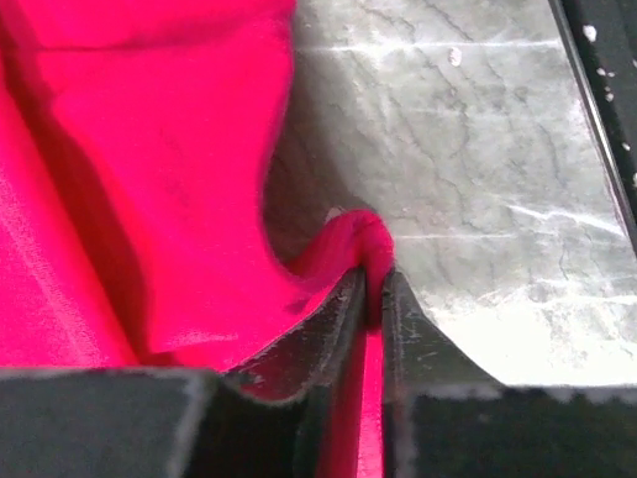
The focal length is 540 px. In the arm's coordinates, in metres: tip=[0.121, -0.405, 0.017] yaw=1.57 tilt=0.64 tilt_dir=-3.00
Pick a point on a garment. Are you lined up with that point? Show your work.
Garment: pixel (87, 43)
Going straight down, the gripper lands at: (381, 274)
Offset right in the image ≈ -0.075 m
Offset up in the image ≈ 0.063 m
Image right, in the arm's axes = (cos(yaw), sin(yaw)) = (cos(1.57), sin(1.57)) = (0.001, 1.000)
Image up, in the arm's axes = (-sin(yaw), cos(yaw)) = (-1.000, 0.001)
Move = offset right × image right + offset up × image up = -0.075 × (0.001, 1.000) + 0.063 × (-1.000, 0.001) = (-0.063, -0.075) m
Target = tip + move = (0.121, -0.405) + (-0.063, -0.075) = (0.058, -0.480) m
Length of the move = √((-0.063)² + (-0.075)²) = 0.098 m
Lined up (within 0.02 m)? 0.098 ≥ 0.02, so no
